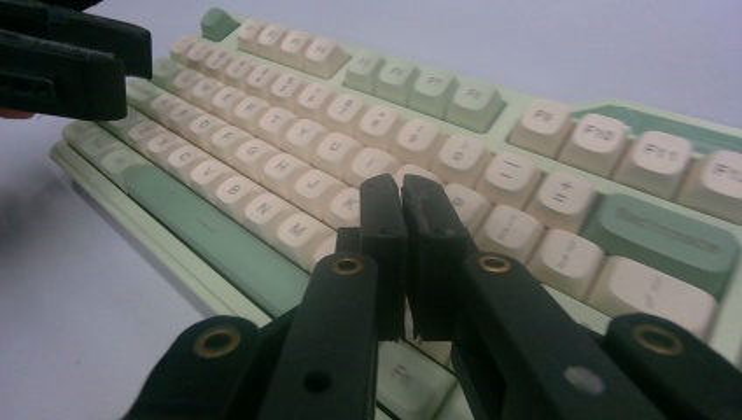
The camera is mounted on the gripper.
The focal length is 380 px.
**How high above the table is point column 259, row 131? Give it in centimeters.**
~2.8 cm

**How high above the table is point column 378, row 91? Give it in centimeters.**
~3.1 cm

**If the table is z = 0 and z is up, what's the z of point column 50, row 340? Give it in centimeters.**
~0.0 cm

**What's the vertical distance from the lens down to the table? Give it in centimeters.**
~13.8 cm

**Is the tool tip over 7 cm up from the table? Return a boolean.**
false

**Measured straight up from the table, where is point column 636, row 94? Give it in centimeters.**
~0.0 cm

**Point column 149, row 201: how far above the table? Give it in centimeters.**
~2.6 cm

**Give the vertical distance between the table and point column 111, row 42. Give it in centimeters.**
~6.5 cm

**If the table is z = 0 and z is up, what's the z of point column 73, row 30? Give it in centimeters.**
~7.3 cm

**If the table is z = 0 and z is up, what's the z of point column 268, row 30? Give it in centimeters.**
~3.8 cm

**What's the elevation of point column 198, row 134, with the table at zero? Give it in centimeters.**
~2.9 cm

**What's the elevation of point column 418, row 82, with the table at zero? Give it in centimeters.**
~3.9 cm

